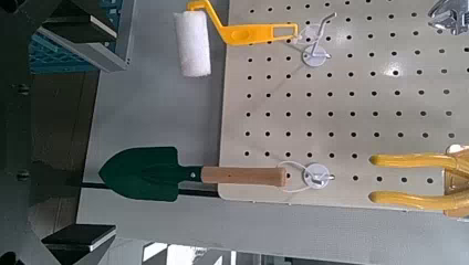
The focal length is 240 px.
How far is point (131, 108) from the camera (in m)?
0.429
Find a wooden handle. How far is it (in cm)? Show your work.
Position in the image: (271, 177)
Edges: (201, 175), (285, 177)
Size in pixels = sqrt((285 - 201)^2 + (177 - 175)^2) = 84 px
Actual size: about 8.8 cm
Distance from the camera = focal length * actual size / size in pixels = 240 * 8.8 / 84 = 25.1 cm
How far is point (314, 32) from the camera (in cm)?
36.0
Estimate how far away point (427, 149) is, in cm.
30.4
